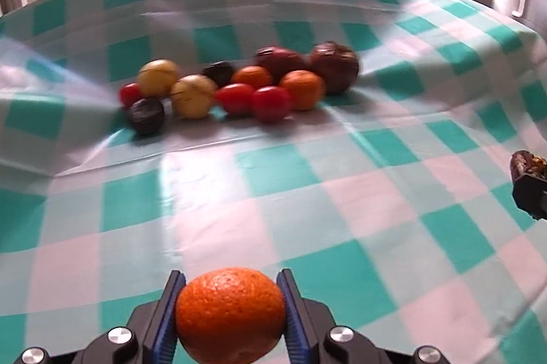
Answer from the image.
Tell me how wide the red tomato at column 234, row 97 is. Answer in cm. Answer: It measures about 3.5 centimeters.
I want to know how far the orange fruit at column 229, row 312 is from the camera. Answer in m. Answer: Maybe 0.086 meters.
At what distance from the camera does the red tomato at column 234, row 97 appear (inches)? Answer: Approximately 11.1 inches.
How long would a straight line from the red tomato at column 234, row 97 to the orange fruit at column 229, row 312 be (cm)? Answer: approx 23.9 centimeters
